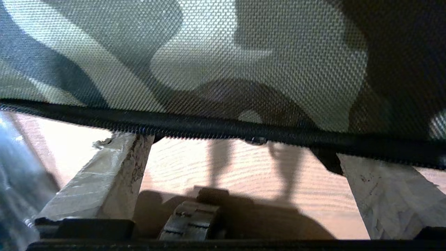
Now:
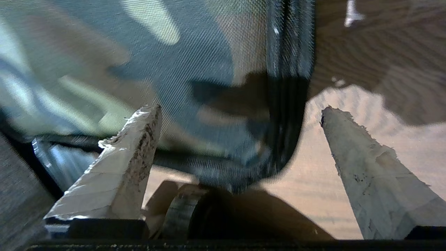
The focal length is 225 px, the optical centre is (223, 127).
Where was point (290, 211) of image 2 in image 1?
[324, 236]
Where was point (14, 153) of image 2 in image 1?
out of view
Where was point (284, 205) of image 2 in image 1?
[318, 228]
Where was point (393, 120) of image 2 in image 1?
out of view
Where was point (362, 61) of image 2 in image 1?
out of view
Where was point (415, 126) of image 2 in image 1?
out of view
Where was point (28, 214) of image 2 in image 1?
out of view
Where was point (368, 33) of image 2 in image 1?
out of view
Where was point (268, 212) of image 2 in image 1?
[291, 238]
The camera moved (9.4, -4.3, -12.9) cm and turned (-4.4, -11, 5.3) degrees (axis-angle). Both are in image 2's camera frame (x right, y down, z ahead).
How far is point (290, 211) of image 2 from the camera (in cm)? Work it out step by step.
Same point in image 1: (324, 236)
Lens distortion: small
Corrected for the turn = (324, 236) rotated by (4.4, 11, -5.3) degrees = (387, 214)
Disparity in x = 387 − 290 = 97 px
Pixels from centre = 387 − 223 = 164 px
Depth = (focal length × move right − pixels from centre × move ahead) ÷ disparity = (225 × 9.4 − 164 × (-12.9)) ÷ 97 = (2115 − (-2115.6)) ÷ 97 = 4230.6 ÷ 97 = 43.6 cm
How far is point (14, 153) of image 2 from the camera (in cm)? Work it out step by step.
Same point in image 1: out of view, so can't triangulate
Depth ≈ 53.6 cm
